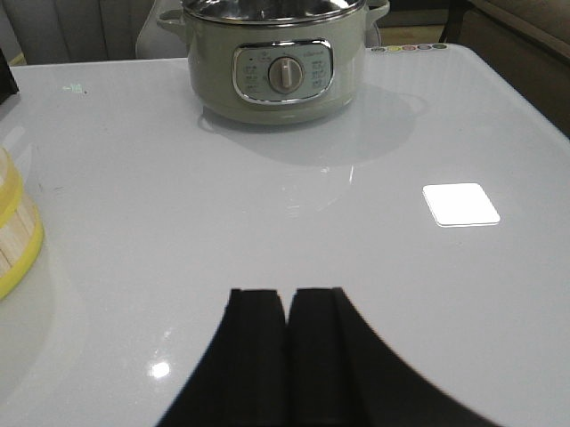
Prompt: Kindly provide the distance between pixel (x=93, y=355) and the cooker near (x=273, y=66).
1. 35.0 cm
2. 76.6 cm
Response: 1.

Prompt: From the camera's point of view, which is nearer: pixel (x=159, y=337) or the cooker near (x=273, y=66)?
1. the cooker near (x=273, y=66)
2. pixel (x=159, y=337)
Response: 2.

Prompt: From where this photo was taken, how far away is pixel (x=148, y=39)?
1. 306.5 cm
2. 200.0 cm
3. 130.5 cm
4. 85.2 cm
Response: 4.

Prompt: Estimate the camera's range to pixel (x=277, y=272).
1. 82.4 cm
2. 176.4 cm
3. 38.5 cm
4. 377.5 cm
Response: 3.

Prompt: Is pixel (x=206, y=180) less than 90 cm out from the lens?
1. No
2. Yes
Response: 2.

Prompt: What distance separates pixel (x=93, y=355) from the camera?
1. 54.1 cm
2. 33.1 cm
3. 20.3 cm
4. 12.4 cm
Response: 2.

